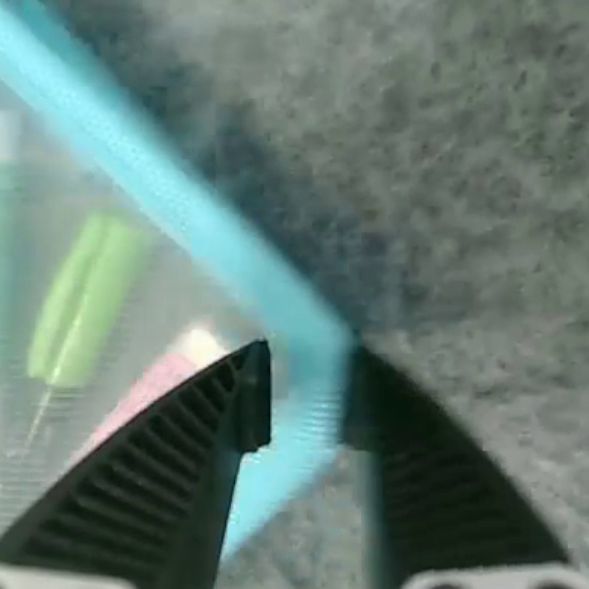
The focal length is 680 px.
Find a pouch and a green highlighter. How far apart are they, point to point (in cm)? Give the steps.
Pouch: at (37, 270), depth ≈ 15.0 cm
Green highlighter: at (97, 272), depth ≈ 14.6 cm
Offset across the image ≈ 1.4 cm
Depth offset = 15.0 − 14.6 = 0.4 cm
Straight-line distance = √(offset across the image² + depth offset²) = √(1.4² + 0.4²) = 1.5 cm
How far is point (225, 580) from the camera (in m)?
0.157
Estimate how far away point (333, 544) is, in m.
0.148
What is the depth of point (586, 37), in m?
0.121
